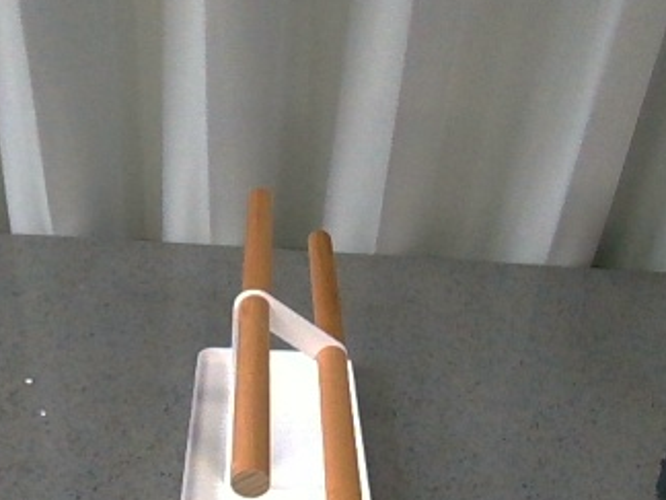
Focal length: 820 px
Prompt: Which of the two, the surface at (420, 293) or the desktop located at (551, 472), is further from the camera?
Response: surface at (420, 293)

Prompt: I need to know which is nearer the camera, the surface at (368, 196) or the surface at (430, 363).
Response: surface at (430, 363)

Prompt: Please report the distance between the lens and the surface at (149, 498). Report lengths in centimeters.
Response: 45.3

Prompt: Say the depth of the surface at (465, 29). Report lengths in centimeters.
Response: 65.7

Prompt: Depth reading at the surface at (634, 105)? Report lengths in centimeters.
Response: 68.7

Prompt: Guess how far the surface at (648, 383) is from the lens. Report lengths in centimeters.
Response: 61.2

